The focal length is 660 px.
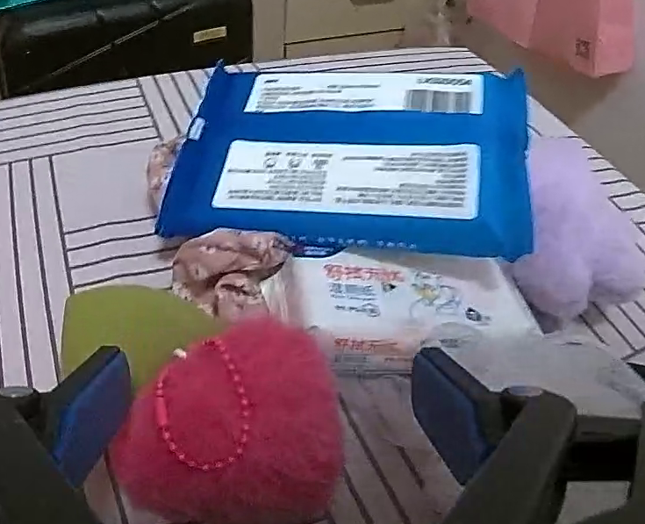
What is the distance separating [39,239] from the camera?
0.825ft

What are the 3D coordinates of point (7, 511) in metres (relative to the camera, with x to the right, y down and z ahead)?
(-0.036, 0.030, 0.066)

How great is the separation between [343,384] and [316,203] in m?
0.061

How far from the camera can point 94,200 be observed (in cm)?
27.4

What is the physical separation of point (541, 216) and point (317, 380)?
11.2 centimetres

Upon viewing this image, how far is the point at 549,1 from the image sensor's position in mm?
849

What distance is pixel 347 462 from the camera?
0.636ft

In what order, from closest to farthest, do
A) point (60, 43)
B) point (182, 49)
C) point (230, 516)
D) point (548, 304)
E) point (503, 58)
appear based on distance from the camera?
1. point (230, 516)
2. point (548, 304)
3. point (60, 43)
4. point (182, 49)
5. point (503, 58)

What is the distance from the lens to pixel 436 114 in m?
0.229

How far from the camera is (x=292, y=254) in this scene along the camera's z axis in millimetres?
224

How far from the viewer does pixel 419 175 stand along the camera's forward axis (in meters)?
0.218

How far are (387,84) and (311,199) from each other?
0.058 m

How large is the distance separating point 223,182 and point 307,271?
1.84 inches

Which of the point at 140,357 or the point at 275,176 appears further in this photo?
the point at 275,176

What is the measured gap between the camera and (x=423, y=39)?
1195 millimetres

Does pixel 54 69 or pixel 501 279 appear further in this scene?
pixel 54 69

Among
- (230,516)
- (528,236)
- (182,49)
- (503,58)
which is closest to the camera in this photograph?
(230,516)

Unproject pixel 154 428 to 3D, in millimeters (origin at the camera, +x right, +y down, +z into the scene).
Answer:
(-42, 43, 158)

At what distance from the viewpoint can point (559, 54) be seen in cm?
86.1

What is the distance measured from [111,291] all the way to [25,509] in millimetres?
126

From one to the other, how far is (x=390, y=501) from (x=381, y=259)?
8.2 centimetres

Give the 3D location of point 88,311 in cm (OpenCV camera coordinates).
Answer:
(-6.8, 1.5, 18.2)

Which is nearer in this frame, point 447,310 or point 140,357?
point 140,357
